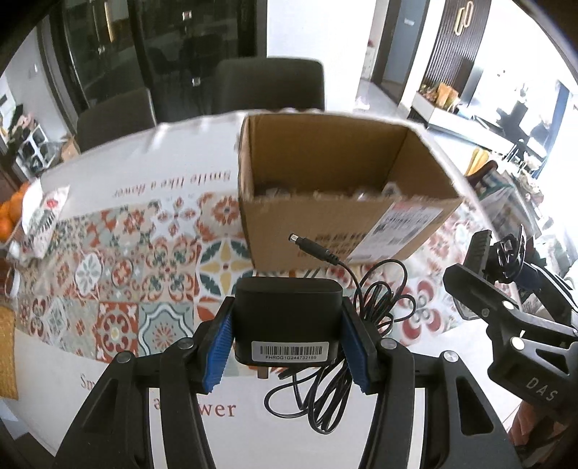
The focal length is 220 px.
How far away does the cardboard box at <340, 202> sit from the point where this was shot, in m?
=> 0.175 m
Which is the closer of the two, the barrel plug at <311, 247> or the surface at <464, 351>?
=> the barrel plug at <311, 247>
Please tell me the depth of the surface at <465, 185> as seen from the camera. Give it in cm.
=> 42.7 cm
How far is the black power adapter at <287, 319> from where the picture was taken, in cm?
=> 9.9 cm
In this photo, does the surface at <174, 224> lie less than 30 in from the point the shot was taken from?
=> yes
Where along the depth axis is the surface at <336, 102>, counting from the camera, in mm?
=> 1264 mm
